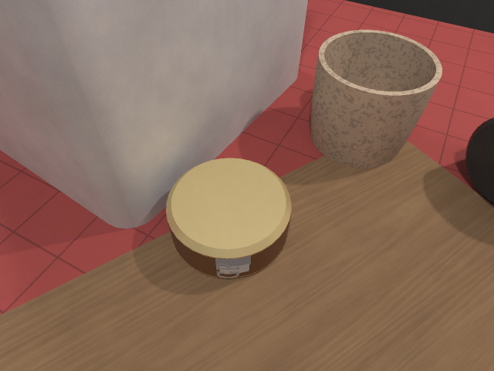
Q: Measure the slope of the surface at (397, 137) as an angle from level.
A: Around 86°
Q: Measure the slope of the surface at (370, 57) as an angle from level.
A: Around 88°
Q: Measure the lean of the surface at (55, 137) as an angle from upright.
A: Around 0°
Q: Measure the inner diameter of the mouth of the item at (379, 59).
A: Around 83 millimeters
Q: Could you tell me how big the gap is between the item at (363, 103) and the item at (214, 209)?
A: Around 65 millimeters
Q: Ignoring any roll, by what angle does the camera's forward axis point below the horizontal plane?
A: Around 50°
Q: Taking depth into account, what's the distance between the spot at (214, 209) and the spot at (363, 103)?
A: Around 129 millimeters
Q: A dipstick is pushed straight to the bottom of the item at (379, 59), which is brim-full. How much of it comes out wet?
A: Around 76 millimeters
